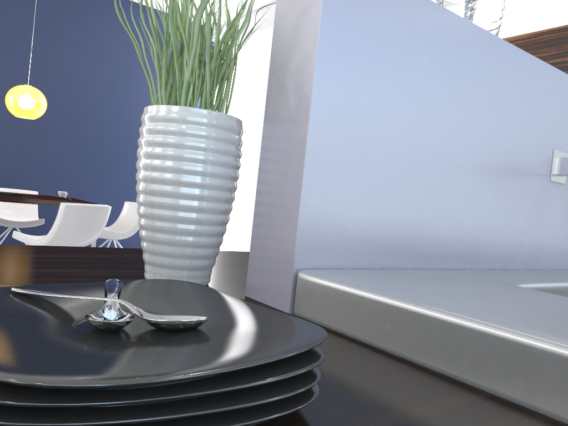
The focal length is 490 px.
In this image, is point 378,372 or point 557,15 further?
point 557,15

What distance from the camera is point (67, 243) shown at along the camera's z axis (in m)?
3.94

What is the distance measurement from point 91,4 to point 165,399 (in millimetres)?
7216

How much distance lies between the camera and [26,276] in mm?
650

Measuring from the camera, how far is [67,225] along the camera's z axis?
384cm

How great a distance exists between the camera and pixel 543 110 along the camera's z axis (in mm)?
929

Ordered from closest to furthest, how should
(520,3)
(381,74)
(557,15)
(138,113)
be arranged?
(381,74)
(557,15)
(520,3)
(138,113)

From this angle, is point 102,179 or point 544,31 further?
point 102,179

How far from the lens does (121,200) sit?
270 inches

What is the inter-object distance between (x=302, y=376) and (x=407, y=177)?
465 millimetres

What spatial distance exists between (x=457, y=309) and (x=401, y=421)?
15 centimetres

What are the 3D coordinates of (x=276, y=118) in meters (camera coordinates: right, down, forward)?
(-0.01, -0.12, 0.65)

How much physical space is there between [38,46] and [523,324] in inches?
271

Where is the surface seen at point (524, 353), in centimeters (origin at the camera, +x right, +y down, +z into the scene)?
(18, 11, 37)

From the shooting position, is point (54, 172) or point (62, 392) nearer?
point (62, 392)

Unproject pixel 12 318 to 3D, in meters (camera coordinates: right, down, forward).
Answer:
(-0.17, 0.07, 0.31)

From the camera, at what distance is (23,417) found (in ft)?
0.71

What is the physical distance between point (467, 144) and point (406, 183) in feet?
0.52

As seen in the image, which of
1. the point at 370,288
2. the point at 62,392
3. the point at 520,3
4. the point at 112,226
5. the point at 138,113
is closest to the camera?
the point at 62,392

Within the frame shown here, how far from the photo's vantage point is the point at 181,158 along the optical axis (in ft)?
2.13

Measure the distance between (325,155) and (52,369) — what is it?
44 centimetres

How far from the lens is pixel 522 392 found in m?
0.37

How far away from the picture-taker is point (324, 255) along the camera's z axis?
2.06 ft
